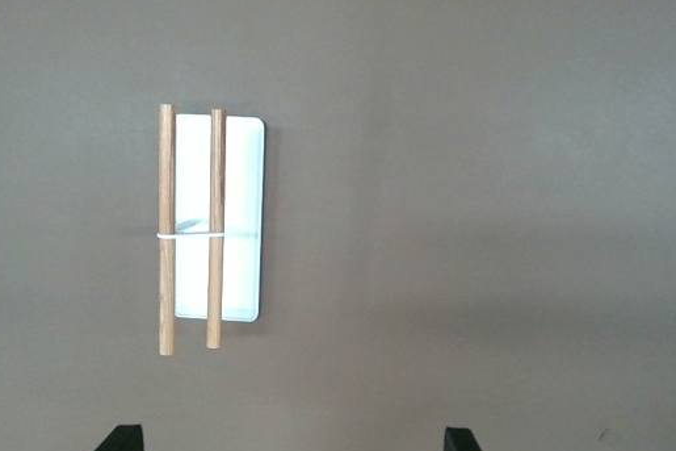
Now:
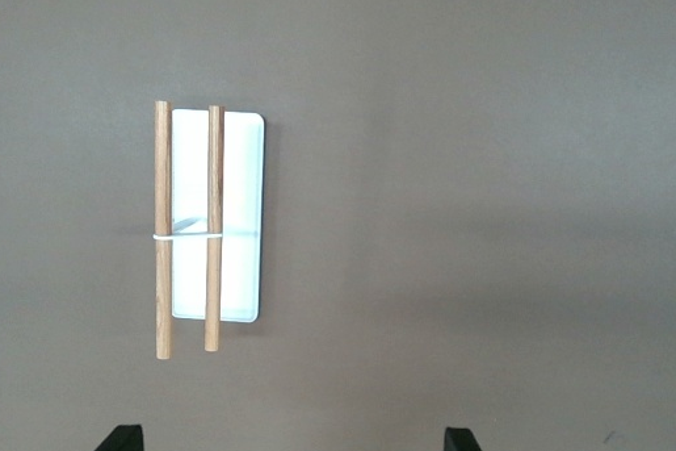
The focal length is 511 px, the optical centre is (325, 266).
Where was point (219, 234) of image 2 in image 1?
[221, 233]
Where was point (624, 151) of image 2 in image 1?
[614, 154]
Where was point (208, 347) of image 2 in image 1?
[210, 345]
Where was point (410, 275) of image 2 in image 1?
[407, 275]
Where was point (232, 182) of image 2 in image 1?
[234, 184]
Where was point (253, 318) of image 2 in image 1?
[254, 318]
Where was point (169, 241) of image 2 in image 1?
[173, 239]
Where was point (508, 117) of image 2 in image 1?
[502, 121]
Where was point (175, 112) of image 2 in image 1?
[178, 116]
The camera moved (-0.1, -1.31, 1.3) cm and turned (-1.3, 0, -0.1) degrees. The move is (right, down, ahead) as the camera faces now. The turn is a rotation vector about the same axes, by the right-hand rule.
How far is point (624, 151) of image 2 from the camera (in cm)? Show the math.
Same point in image 1: (614, 154)
Lens distortion: small
With the camera's turn undone = (614, 154) rotated by (1.3, 0, 0.1) degrees = (616, 142)
Parallax in y = 142 - 151 = -9 px, too small to triangulate
Depth: about 56.0 cm
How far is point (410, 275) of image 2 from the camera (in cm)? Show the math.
Same point in image 1: (407, 275)
Lens distortion: small
With the camera's turn undone = (407, 275) rotated by (1.3, 0, 0.1) degrees = (407, 264)
Parallax in y = 264 - 275 = -11 px
Pixels from centre = 264 - 266 = -2 px
Depth = (focal length * move down - pixels from centre * move ahead) / parallax = (511 * (-1.31) - (-2) * 1.3) / (-11) = (-669.41 - (-2.6)) / (-11) = -666.81 / (-11) = 60.6 cm
